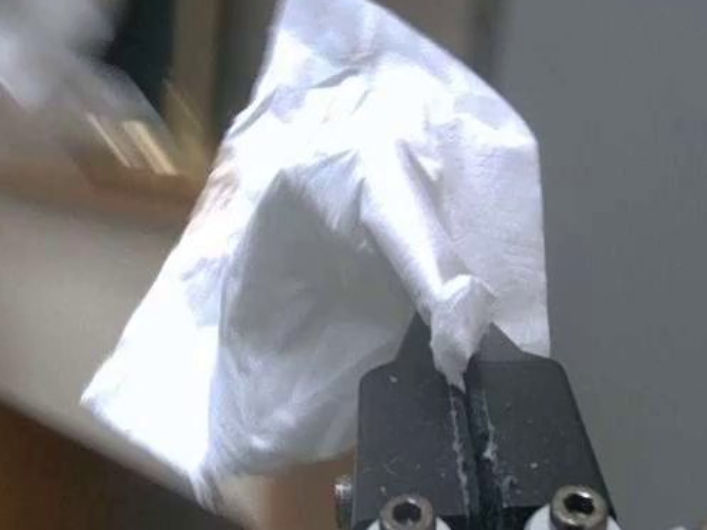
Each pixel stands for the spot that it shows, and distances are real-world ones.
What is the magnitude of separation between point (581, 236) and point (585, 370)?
101mm

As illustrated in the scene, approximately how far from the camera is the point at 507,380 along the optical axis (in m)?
0.12

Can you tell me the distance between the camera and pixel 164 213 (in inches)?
21.80

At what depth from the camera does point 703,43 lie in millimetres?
576

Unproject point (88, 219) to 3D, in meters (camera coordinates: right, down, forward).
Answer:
(-0.224, -0.028, 0.601)

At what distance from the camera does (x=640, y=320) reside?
0.64m

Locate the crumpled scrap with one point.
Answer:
(371, 239)

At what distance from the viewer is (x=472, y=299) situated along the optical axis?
0.13m

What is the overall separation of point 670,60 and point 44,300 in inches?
22.62

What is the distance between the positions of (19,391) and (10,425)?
4.4 cm

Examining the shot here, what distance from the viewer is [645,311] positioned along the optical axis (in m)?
0.64

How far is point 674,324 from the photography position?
62.0 cm

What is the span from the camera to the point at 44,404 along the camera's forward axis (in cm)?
62.8

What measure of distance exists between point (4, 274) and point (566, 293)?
53.9cm

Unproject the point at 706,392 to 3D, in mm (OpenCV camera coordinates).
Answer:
(323, 88, 611)
